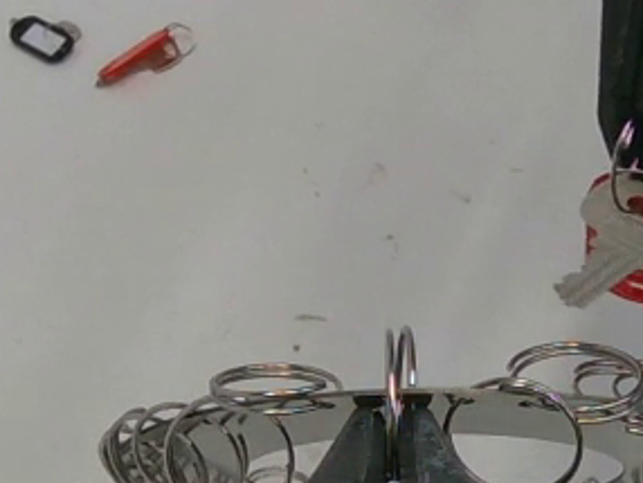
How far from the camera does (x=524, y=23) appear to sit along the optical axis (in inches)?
19.31

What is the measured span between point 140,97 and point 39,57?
0.077 meters

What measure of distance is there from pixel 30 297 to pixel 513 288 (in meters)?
0.247

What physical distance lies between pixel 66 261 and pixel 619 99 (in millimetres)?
388

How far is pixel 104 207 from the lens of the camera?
48.6cm

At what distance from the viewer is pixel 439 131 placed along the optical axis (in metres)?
0.467

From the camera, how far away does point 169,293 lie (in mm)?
451

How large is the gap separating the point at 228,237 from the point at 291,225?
3.3cm

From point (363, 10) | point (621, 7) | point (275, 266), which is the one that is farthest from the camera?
point (363, 10)

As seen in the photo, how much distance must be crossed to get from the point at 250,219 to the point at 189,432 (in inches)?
12.45

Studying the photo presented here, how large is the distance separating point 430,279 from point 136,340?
148 millimetres

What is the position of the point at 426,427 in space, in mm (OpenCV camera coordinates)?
(16, 28, 129)

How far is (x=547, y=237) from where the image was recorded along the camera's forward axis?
0.422 meters

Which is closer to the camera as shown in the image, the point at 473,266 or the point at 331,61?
the point at 473,266

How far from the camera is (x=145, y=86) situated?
1.720ft

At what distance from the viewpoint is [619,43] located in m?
0.129

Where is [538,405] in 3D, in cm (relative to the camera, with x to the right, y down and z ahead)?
(3.5, 2.7, 13.9)

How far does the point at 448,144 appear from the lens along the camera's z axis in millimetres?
460

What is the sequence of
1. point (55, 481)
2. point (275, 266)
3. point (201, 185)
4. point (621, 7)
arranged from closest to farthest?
point (621, 7) < point (55, 481) < point (275, 266) < point (201, 185)

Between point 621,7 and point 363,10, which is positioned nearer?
point 621,7

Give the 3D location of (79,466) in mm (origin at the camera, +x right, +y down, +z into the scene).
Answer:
(-112, 105, 414)

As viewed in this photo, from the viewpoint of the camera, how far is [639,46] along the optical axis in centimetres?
12.8

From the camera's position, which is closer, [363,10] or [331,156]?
[331,156]
